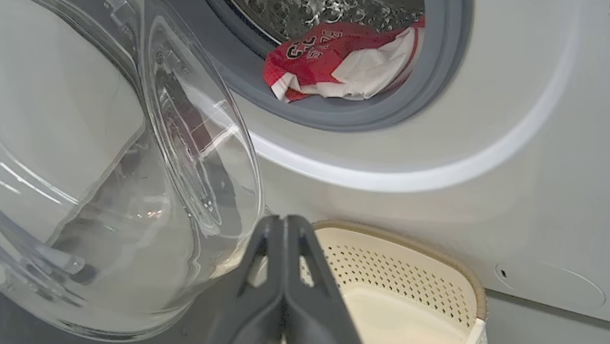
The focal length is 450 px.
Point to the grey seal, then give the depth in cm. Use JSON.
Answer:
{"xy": [453, 33], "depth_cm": 32.4}

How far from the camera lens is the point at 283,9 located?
54.2 centimetres

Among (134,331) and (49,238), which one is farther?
(134,331)

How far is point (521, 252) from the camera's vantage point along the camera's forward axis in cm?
45.2

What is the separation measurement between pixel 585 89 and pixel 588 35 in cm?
3.5

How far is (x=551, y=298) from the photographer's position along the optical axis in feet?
1.615

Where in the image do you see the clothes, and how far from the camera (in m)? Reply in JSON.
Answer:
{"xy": [344, 60], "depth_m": 0.473}

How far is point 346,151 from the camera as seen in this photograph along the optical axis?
0.487 m

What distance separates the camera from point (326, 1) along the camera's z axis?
0.536m

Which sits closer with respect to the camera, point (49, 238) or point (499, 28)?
point (49, 238)

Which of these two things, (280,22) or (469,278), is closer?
(469,278)

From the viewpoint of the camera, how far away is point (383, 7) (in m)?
0.504

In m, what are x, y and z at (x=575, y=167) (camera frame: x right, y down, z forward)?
(0.194, -0.002, 0.340)

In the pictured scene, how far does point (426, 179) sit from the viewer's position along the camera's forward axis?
44.6 cm

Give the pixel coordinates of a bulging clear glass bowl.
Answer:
(47, 152)

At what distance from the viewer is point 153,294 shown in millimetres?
289

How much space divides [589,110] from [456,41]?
0.311 feet

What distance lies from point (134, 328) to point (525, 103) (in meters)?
0.312

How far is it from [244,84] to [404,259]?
275mm

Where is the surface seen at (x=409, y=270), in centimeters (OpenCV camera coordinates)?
(12.5, 11.9, 54.3)
